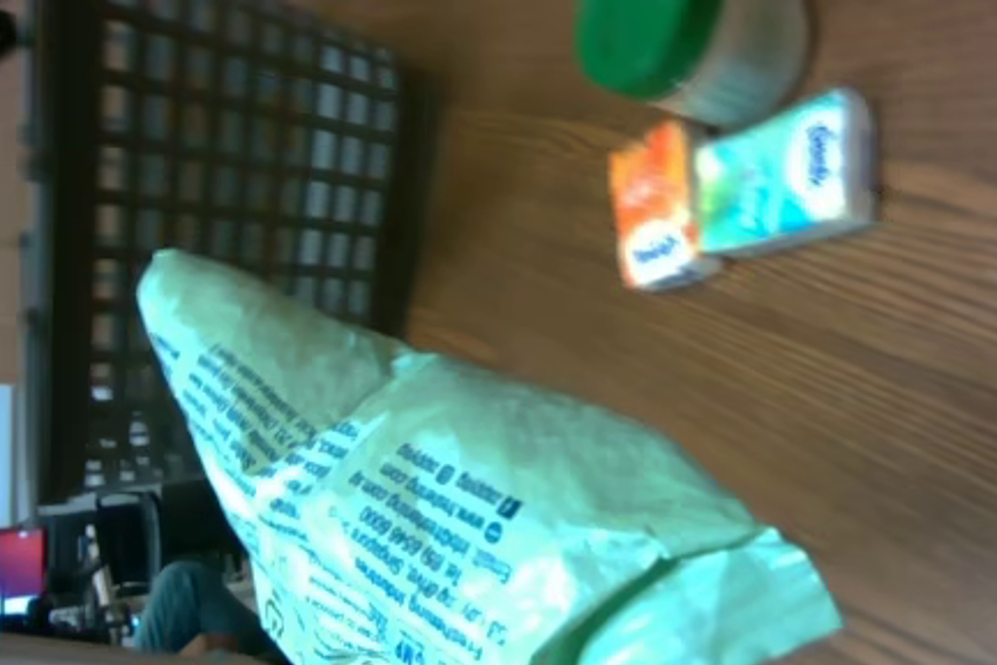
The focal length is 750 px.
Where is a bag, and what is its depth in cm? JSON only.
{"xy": [511, 564], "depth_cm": 7.1}
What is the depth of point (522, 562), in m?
0.071
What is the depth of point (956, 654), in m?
0.279
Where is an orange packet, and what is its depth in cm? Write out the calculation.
Location: (663, 264)
Edges: (643, 140), (674, 285)
Apparent size = sqrt((674 - 643)^2 + (285 - 140)^2) = 148 px
Physical size: about 7.5 cm
Distance from the camera = focal length * physical size / apparent size = 750 * 7.5 / 148 = 38.0 cm
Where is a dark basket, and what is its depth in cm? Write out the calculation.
Location: (227, 130)
Edges: (27, 248), (410, 257)
Apparent size = sqrt((410 - 27)^2 + (257 - 248)^2) = 383 px
Physical size: about 27.7 cm
Distance from the camera = focal length * physical size / apparent size = 750 * 27.7 / 383 = 54.2 cm
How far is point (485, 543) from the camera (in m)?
0.073
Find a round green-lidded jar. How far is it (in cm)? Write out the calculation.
Location: (695, 56)
Edges: (582, 63), (804, 63)
Apparent size = 804 - 582 = 222 px
Physical size: about 9.6 cm
Distance from the camera = focal length * physical size / apparent size = 750 * 9.6 / 222 = 32.4 cm
